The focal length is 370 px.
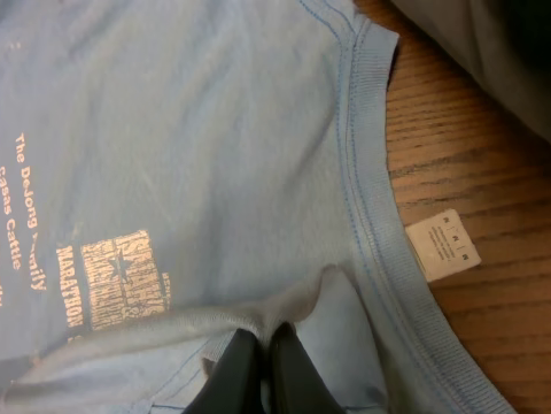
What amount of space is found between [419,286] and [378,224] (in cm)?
3.3

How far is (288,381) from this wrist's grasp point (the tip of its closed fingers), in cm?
3.3

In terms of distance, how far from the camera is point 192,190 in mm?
208

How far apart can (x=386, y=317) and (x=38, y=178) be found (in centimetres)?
23.4

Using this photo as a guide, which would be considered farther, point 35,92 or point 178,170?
point 35,92

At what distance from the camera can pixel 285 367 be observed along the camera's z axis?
68 millimetres

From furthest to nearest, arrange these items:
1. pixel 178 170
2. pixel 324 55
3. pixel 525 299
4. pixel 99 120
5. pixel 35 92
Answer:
pixel 35 92 → pixel 99 120 → pixel 178 170 → pixel 324 55 → pixel 525 299

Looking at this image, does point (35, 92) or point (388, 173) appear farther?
point (35, 92)

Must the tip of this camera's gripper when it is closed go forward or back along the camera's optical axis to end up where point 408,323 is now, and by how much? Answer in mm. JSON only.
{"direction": "forward", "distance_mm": 71}

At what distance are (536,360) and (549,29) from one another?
0.128 metres

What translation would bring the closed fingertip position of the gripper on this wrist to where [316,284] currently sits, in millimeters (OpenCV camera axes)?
(22, 2, 84)

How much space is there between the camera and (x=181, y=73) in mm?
220

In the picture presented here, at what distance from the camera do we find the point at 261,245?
0.629 feet

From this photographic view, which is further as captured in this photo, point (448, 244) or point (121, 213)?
point (121, 213)

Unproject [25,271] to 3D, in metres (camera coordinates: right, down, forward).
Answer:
(-0.164, 0.043, 0.238)

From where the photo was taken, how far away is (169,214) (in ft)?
0.690

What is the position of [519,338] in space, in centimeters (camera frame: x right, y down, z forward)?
(10.0, 5.4, 15.4)

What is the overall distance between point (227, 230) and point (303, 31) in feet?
0.371

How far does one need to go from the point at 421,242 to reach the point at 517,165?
5.1cm

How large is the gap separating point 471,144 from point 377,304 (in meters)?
0.083

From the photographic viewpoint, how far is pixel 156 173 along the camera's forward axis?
8.53 inches

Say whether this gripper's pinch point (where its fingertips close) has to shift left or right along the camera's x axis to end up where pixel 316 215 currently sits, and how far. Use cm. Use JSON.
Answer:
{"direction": "right", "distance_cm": 2.3}

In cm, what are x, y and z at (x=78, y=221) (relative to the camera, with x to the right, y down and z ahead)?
(-12.4, 0.9, 23.0)

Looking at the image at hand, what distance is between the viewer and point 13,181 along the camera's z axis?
252mm

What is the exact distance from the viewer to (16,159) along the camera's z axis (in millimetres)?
254

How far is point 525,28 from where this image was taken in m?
0.097

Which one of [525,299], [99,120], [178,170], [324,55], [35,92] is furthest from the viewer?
[35,92]
